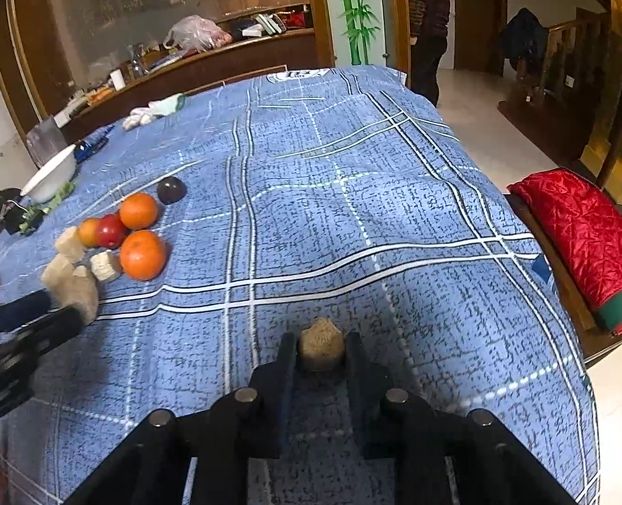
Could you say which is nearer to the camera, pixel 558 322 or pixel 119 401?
pixel 558 322

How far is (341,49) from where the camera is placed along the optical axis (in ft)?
2.712

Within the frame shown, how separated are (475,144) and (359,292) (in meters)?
2.082

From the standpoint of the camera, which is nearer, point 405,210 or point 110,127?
point 405,210

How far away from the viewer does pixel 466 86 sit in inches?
104.56

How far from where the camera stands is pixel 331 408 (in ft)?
0.341

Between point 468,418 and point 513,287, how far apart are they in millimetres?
90

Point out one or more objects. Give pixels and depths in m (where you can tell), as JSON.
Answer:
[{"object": "person", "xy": [428, 28]}, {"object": "fruit group", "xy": [143, 253], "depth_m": 0.166}, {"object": "lone pale chunk", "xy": [321, 343], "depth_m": 0.108}, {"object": "red cushion", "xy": [589, 240]}]

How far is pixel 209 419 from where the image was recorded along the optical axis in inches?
2.36

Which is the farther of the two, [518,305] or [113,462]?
[518,305]

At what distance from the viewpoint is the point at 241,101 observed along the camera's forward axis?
16.12 inches

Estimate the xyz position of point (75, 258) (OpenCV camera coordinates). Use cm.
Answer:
(-23.4, 0.1, 21.0)

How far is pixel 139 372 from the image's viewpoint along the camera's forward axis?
0.431ft

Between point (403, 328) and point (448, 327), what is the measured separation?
0.80 inches

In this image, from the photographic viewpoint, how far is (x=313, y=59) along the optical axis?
2.449 ft

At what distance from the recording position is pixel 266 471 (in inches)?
3.58

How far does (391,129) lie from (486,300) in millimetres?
180

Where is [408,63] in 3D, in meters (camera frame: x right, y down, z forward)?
(0.314, -0.632, 0.745)
